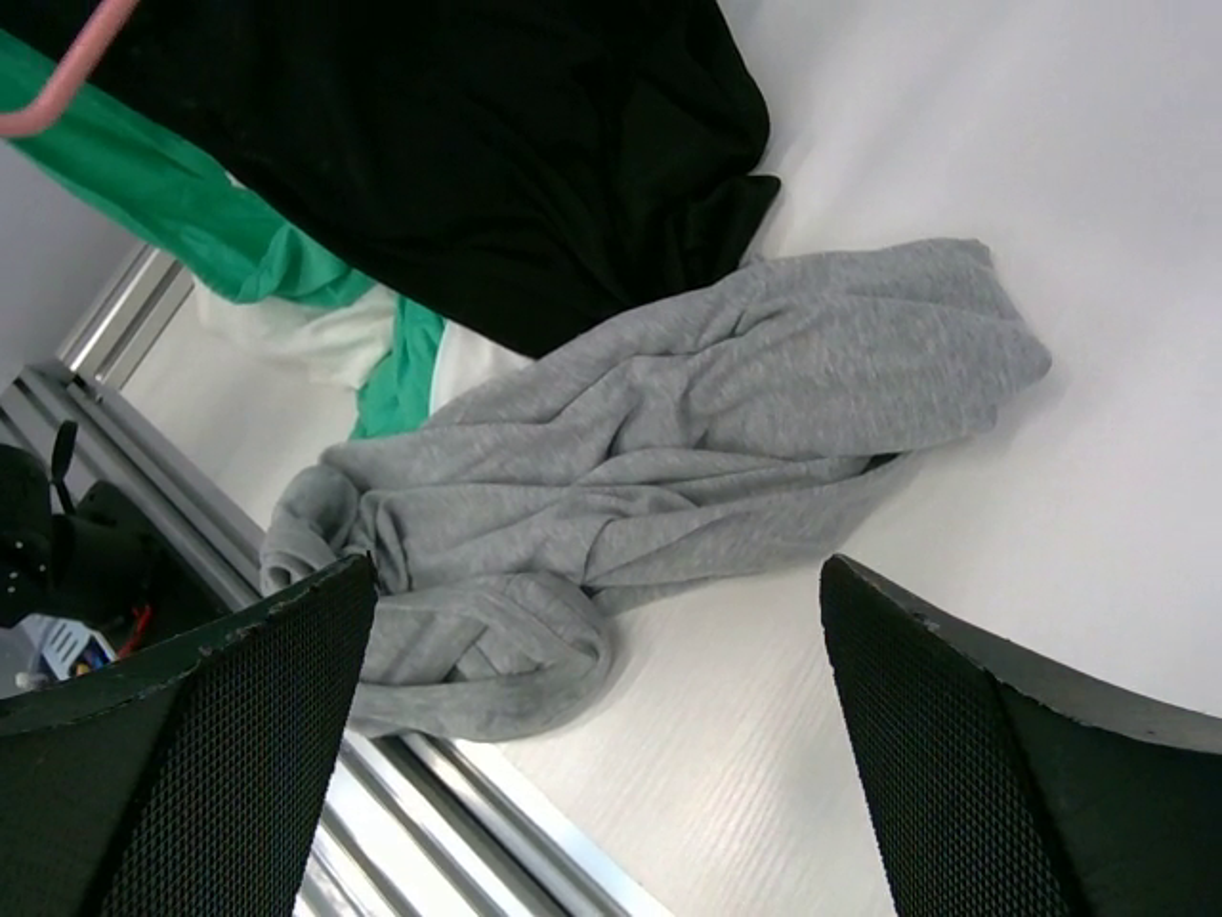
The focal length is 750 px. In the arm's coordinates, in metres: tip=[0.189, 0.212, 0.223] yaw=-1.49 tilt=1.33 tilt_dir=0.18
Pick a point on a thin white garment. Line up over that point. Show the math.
Thin white garment: pixel (337, 344)
Going straight down, the gripper lands at: (780, 699)
Gap right in the image: about -0.238 m
Gap up in the image: about 0.211 m
Image right, in the arm's axes = (cos(yaw), sin(yaw)) = (cos(-1.49), sin(-1.49)) = (0.081, -0.997)
Image up, in the arm's axes = (-sin(yaw), cos(yaw)) = (0.997, 0.081)
Move = gap right * image right + gap up * image up = -0.238 * (0.081, -0.997) + 0.211 * (0.997, 0.081) = (0.191, 0.254) m
New position = tip + move = (0.189, 0.212) + (0.191, 0.254) = (0.380, 0.466) m
Length of the move = sqrt(0.191^2 + 0.254^2) = 0.318 m
Lined up already (within 0.02 m)? 0.318 >= 0.02, so no
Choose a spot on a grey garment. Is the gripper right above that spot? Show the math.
Grey garment: pixel (711, 438)
Going straight down, the gripper lands at: (780, 699)
Gap right in the image: about -0.017 m
Gap up in the image: about 0.117 m
Image right, in the arm's axes = (cos(yaw), sin(yaw)) = (cos(-1.49), sin(-1.49)) = (0.081, -0.997)
Image up, in the arm's axes = (-sin(yaw), cos(yaw)) = (0.997, 0.081)
Move = gap right * image right + gap up * image up = -0.017 * (0.081, -0.997) + 0.117 * (0.997, 0.081) = (0.115, 0.026) m
New position = tip + move = (0.189, 0.212) + (0.115, 0.026) = (0.304, 0.238) m
Length of the move = sqrt(0.115^2 + 0.026^2) = 0.118 m
Lined up (within 0.02 m)? 0.118 >= 0.02, so no
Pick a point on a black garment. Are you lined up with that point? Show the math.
Black garment: pixel (531, 163)
Going straight down, the gripper lands at: (780, 699)
Gap right in the image: about -0.078 m
Gap up in the image: about 0.240 m
Image right, in the arm's axes = (cos(yaw), sin(yaw)) = (cos(-1.49), sin(-1.49)) = (0.081, -0.997)
Image up, in the arm's axes = (-sin(yaw), cos(yaw)) = (0.997, 0.081)
Move = gap right * image right + gap up * image up = -0.078 * (0.081, -0.997) + 0.240 * (0.997, 0.081) = (0.233, 0.097) m
New position = tip + move = (0.189, 0.212) + (0.233, 0.097) = (0.422, 0.309) m
Length of the move = sqrt(0.233^2 + 0.097^2) = 0.252 m
Lined up (within 0.02 m)? 0.252 >= 0.02, so no
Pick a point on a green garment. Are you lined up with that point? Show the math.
Green garment: pixel (159, 186)
Going straight down, the gripper lands at: (780, 699)
Gap right in the image: about -0.302 m
Gap up in the image: about 0.278 m
Image right, in the arm's axes = (cos(yaw), sin(yaw)) = (cos(-1.49), sin(-1.49)) = (0.081, -0.997)
Image up, in the arm's axes = (-sin(yaw), cos(yaw)) = (0.997, 0.081)
Move = gap right * image right + gap up * image up = -0.302 * (0.081, -0.997) + 0.278 * (0.997, 0.081) = (0.253, 0.324) m
New position = tip + move = (0.189, 0.212) + (0.253, 0.324) = (0.442, 0.536) m
Length of the move = sqrt(0.253^2 + 0.324^2) = 0.411 m
Lined up (within 0.02 m)? 0.411 >= 0.02, so no
